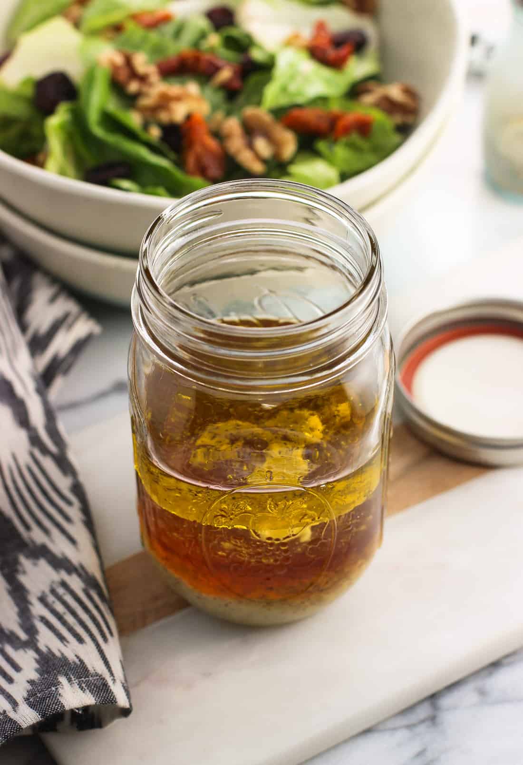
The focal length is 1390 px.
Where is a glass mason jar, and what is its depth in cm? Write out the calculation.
Location: (261, 397)
Edge pixels: (258, 180), (261, 623)
Size in the image = √((261 − 258)² + (623 − 180)²) = 443 px
True size ≈ 13.3 cm
Distance = focal length × true size ÷ size in the image = 1390 × 13.3 ÷ 443 = 41.7 cm
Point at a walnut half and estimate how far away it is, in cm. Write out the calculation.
Location: (257, 139)
Edge pixels: (219, 129), (295, 150)
Size in the image = √((295 − 219)² + (150 − 129)²) = 79 px
True size ≈ 3.2 cm
Distance = focal length × true size ÷ size in the image = 1390 × 3.2 ÷ 79 = 56.3 cm
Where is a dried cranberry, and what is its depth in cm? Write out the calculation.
Location: (108, 173)
Edge pixels: (85, 177), (130, 168)
Size in the image = √((130 − 85)² + (177 − 168)²) = 46 px
True size ≈ 1.8 cm
Distance = focal length × true size ÷ size in the image = 1390 × 1.8 ÷ 46 = 54.4 cm
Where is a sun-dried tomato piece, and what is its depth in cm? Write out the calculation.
Location: (328, 122)
Edge pixels: (282, 119), (371, 125)
Size in the image = √((371 − 282)² + (125 − 119)²) = 89 px
True size ≈ 3.6 cm
Distance = focal length × true size ÷ size in the image = 1390 × 3.6 ÷ 89 = 56.2 cm
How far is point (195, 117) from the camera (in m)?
0.557
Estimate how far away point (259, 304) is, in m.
0.467
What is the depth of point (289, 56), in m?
0.583
